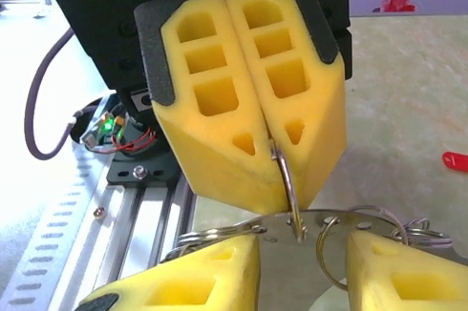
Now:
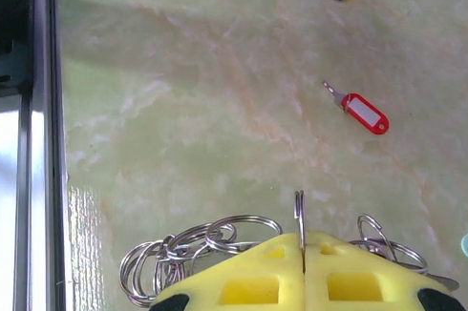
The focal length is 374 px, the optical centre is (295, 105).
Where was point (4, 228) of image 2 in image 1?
hidden
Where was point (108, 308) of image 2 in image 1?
out of view
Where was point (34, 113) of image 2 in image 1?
[174, 205]
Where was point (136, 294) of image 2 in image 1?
out of view
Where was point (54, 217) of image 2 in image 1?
hidden
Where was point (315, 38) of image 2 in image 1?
[430, 172]
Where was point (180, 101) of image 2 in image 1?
hidden
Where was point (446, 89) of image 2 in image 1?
out of view
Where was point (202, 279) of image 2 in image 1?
on the gripper
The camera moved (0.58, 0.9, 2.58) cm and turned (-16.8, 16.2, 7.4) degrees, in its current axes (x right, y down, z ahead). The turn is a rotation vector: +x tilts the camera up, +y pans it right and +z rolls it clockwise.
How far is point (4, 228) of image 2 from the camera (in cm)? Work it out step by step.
Match in image 1: hidden, so can't triangulate
Estimated depth ~ 25.4 cm
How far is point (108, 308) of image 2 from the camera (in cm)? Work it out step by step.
Match in image 1: out of view, so can't triangulate
Estimated depth ~ 23.7 cm
